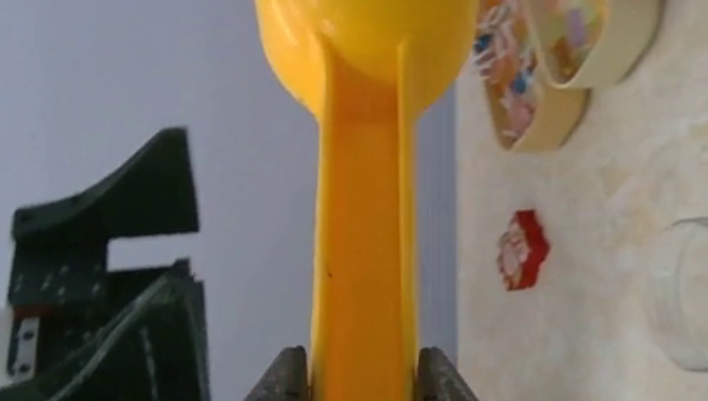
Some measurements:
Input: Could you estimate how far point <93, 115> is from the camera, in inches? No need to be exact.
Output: 33 inches
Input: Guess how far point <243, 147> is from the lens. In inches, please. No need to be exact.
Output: 35 inches
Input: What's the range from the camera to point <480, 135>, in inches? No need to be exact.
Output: 32 inches
